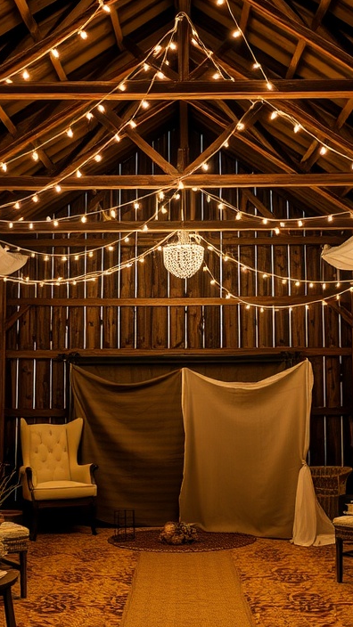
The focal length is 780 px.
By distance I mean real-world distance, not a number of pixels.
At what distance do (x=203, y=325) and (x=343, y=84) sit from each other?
4988 millimetres

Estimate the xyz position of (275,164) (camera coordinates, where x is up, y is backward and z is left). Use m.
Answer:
(1.74, -9.04, -1.16)

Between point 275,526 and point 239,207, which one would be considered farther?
point 239,207

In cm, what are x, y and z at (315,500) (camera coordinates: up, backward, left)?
(-198, -831, -147)

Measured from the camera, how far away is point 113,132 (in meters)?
7.80

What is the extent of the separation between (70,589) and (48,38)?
422 cm

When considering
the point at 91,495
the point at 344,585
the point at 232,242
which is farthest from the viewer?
the point at 232,242

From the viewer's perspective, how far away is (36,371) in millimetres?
10114

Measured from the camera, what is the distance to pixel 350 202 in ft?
29.9

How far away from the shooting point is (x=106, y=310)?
10.2m

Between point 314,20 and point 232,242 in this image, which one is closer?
point 314,20

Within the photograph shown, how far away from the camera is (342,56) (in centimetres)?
589

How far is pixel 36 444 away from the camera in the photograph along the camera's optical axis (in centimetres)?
904

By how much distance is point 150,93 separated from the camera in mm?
5671

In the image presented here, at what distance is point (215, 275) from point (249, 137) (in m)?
2.06

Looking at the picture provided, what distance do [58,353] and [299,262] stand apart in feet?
11.0

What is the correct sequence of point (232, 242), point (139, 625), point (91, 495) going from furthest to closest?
point (232, 242) → point (91, 495) → point (139, 625)

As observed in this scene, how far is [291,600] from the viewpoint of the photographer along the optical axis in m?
5.80

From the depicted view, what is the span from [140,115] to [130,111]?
1.10 ft

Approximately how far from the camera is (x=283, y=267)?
33.6ft

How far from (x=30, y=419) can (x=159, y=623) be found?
5226 mm

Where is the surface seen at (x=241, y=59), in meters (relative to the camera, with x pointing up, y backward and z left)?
(2.66, -8.07, -0.68)

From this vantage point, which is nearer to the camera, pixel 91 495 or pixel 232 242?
pixel 91 495
